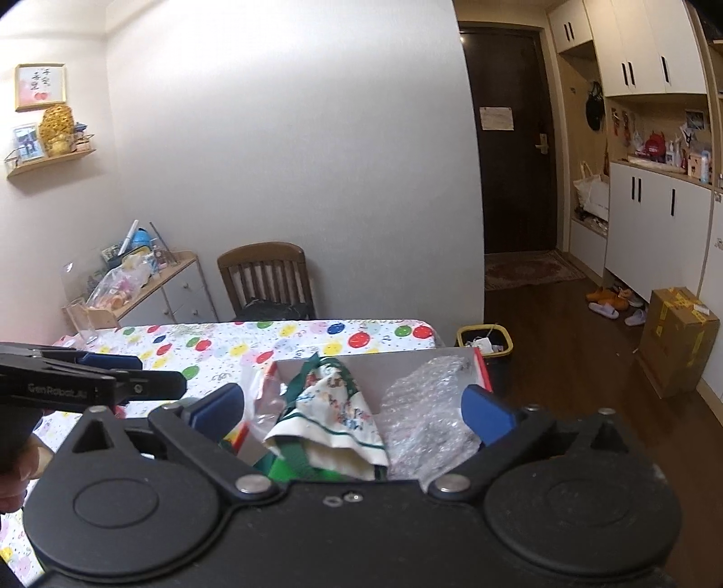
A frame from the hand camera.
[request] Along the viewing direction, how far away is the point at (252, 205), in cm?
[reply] 133.4 centimeters from the camera.
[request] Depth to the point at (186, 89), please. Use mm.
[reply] Around 1097 millimeters.
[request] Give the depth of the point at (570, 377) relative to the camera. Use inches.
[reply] It's roughly 54.9 inches from the lens.
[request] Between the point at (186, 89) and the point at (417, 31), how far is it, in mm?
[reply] Roughly 984 millimeters in a straight line.
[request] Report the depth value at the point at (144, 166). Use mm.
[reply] It's 1269 millimeters away.
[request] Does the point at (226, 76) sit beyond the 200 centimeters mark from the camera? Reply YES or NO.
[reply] NO
